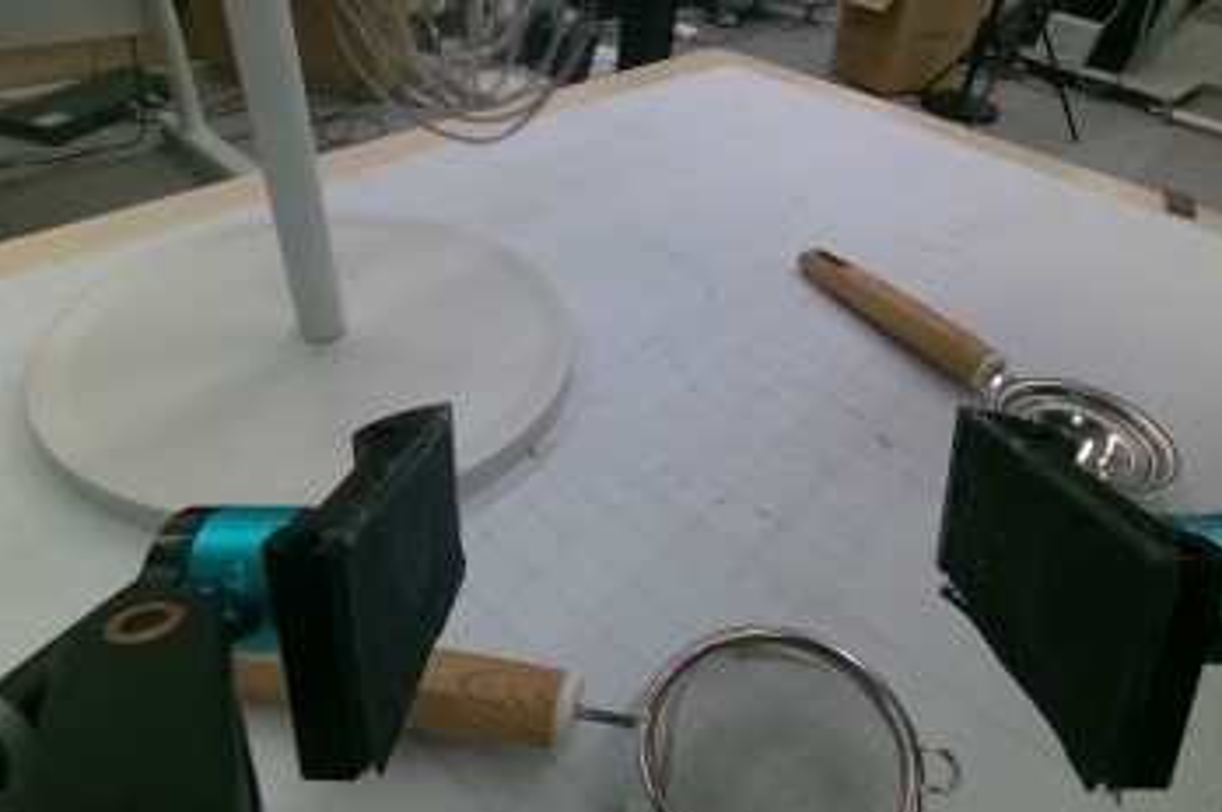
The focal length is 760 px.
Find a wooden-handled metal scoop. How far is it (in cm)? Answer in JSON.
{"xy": [1129, 453], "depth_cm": 31.0}
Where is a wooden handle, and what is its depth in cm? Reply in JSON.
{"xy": [943, 341], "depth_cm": 34.8}
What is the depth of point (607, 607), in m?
0.242
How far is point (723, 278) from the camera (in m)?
0.402
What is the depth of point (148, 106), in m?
1.867
